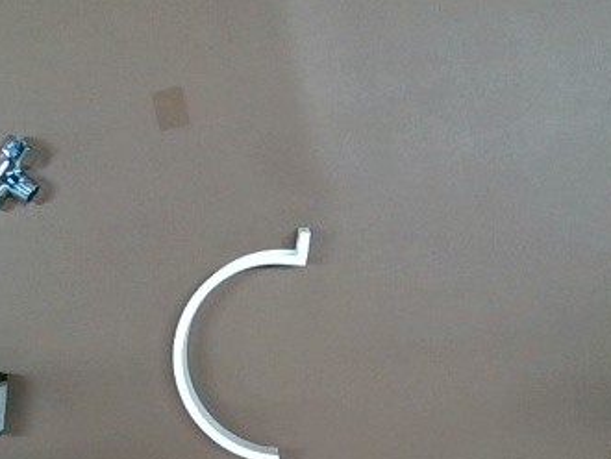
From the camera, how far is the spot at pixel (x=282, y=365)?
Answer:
553 mm.
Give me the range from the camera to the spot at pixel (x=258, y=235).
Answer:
552 mm.
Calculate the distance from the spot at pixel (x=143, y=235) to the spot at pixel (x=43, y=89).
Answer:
133 mm.
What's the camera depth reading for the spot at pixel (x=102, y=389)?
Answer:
545 mm.
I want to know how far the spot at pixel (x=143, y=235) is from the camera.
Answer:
547 mm.
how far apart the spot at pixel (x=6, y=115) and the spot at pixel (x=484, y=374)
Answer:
418 mm.
